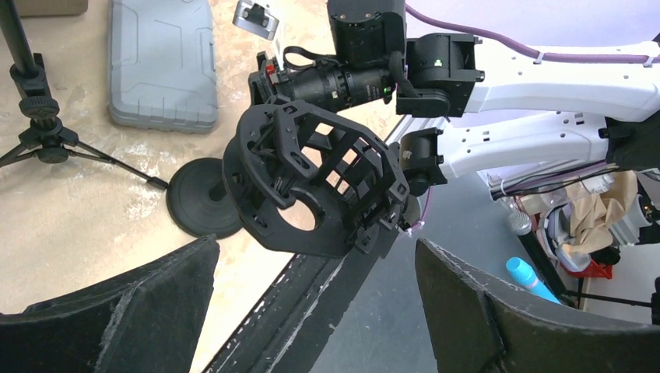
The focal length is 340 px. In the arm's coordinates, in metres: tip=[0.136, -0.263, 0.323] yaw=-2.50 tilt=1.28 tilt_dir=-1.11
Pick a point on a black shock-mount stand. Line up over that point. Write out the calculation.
Black shock-mount stand: at (44, 139)
Spot straight below the gripper: (188, 295)
Offset right in the image: about -0.159 m
Offset up in the image: about 0.126 m
Image right, in the arm's axes = (cos(yaw), sin(yaw)) = (cos(-2.50), sin(-2.50)) = (-0.801, -0.598)
Image up, in the arm's axes = (-sin(yaw), cos(yaw)) = (0.598, -0.801)
Move = offset right * image right + offset up * image up = -0.159 * (-0.801, -0.598) + 0.126 * (0.598, -0.801) = (0.203, -0.006) m
Target = tip + move = (0.136, -0.263) + (0.203, -0.006) = (0.339, -0.269) m
Length of the move = sqrt(0.203^2 + (-0.006)^2) = 0.203 m
Lined up to begin with (within 0.02 m)? 0.203 >= 0.02, so no
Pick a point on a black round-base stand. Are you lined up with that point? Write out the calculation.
Black round-base stand: at (202, 210)
Spot straight below the gripper: (188, 295)
Offset right in the image: about -0.001 m
Offset up in the image: about 0.102 m
Image right, in the arm's axes = (cos(yaw), sin(yaw)) = (cos(-2.50), sin(-2.50)) = (-0.801, -0.598)
Image up, in the arm's axes = (-sin(yaw), cos(yaw)) = (0.598, -0.801)
Move = offset right * image right + offset up * image up = -0.001 * (-0.801, -0.598) + 0.102 * (0.598, -0.801) = (0.062, -0.081) m
Target = tip + move = (0.136, -0.263) + (0.062, -0.081) = (0.198, -0.344) m
Length of the move = sqrt(0.062^2 + (-0.081)^2) = 0.102 m
Lined up (within 0.02 m)? 0.102 >= 0.02, so no
